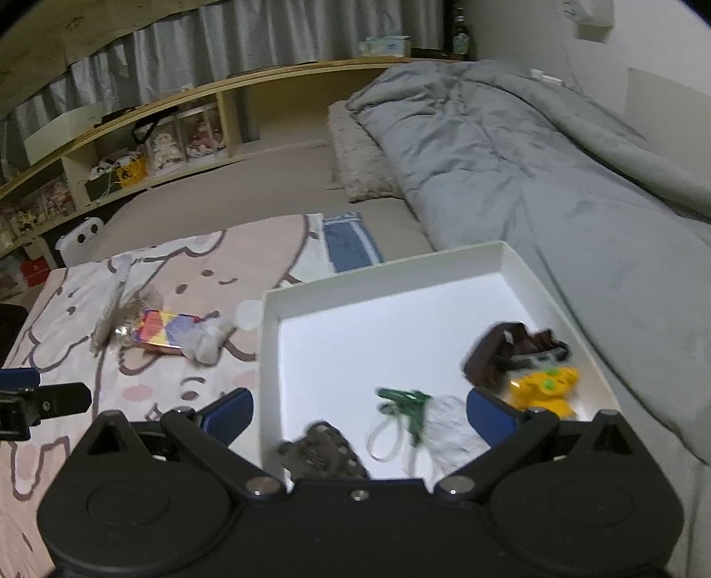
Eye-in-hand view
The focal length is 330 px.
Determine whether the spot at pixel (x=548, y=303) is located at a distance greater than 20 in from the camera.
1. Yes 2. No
2
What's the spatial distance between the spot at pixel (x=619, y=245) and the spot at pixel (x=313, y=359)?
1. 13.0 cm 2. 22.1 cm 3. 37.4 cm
3
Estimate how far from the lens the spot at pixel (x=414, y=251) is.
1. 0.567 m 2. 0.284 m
1
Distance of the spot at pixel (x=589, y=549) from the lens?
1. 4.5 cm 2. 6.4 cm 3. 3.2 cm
3
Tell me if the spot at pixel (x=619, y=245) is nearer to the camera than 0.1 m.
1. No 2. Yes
1
